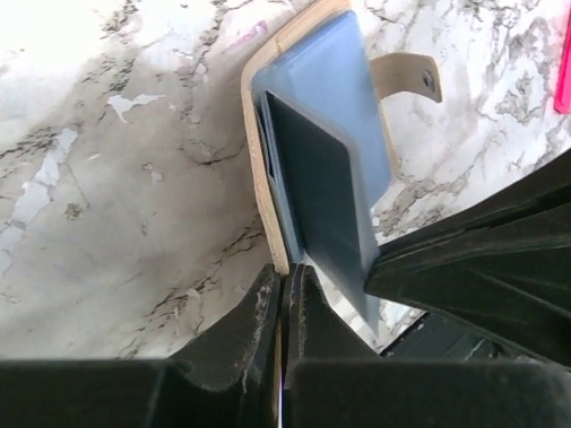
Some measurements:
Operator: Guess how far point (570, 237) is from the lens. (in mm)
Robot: around 136 mm
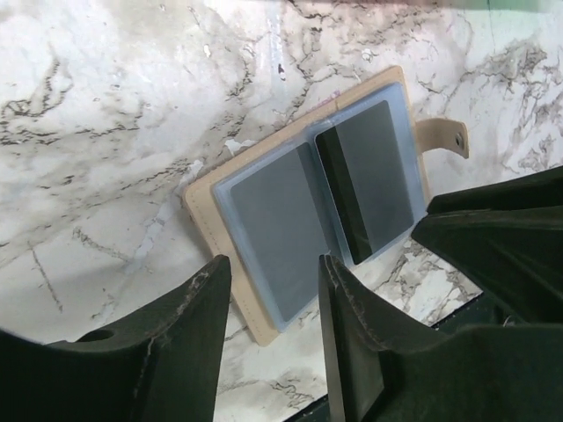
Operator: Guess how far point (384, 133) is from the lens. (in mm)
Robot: around 227 mm
